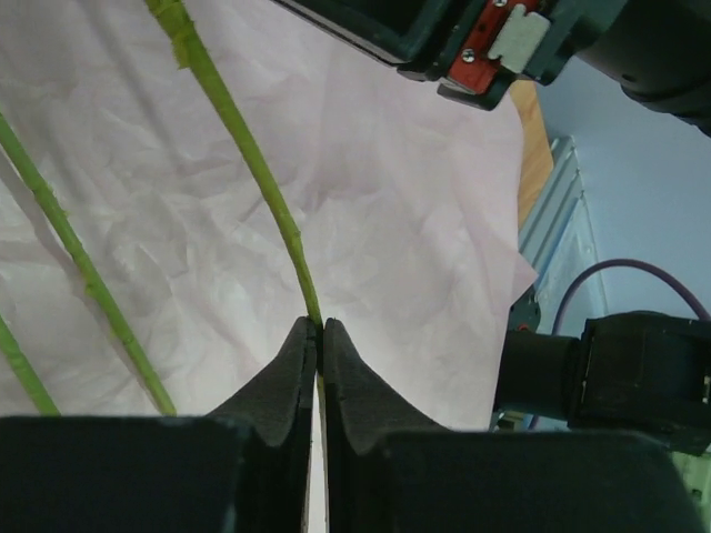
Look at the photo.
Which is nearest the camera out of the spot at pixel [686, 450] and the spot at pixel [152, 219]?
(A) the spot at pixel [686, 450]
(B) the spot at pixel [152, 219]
B
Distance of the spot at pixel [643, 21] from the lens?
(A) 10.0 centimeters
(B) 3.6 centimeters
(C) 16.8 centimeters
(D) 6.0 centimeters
A
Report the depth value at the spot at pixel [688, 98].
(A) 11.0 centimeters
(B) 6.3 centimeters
A
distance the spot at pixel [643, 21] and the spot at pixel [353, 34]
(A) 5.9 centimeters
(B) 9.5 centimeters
A
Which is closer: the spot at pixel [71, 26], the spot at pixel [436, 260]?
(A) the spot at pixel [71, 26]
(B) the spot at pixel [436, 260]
A
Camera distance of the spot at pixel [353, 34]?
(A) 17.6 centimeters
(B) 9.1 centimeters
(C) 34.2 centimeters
B
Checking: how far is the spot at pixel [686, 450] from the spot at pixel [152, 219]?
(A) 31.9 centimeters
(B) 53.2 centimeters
A
